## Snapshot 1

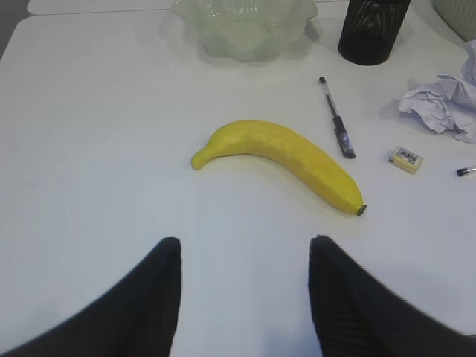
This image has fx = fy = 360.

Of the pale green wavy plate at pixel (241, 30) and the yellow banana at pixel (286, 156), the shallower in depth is the yellow banana.
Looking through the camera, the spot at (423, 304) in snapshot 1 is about 337 millimetres away.
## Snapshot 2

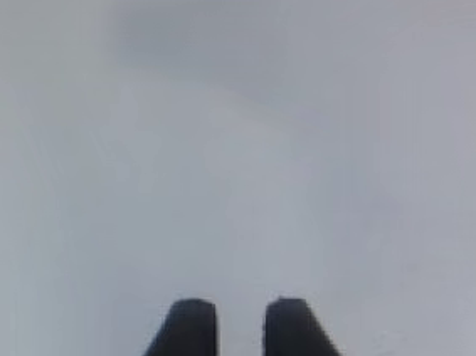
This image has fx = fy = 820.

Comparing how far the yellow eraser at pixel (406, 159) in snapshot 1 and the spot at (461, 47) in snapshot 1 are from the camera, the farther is the spot at (461, 47) in snapshot 1.
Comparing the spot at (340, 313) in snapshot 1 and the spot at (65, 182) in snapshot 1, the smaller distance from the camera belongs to the spot at (340, 313) in snapshot 1.
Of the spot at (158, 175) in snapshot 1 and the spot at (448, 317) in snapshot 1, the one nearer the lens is the spot at (448, 317) in snapshot 1.
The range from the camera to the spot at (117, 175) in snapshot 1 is 422 millimetres.
